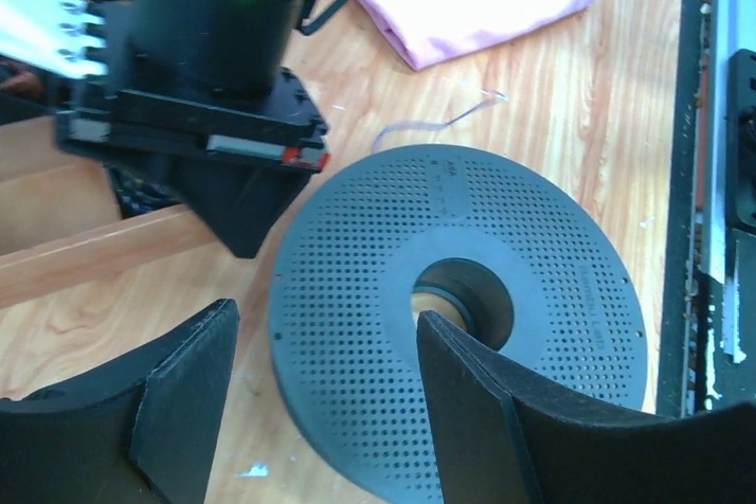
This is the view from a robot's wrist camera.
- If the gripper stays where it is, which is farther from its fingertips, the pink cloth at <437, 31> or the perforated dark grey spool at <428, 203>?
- The pink cloth.
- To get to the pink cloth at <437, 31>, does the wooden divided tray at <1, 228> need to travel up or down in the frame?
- Up.
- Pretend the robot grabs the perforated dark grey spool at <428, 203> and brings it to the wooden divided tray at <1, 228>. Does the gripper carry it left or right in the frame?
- Left.
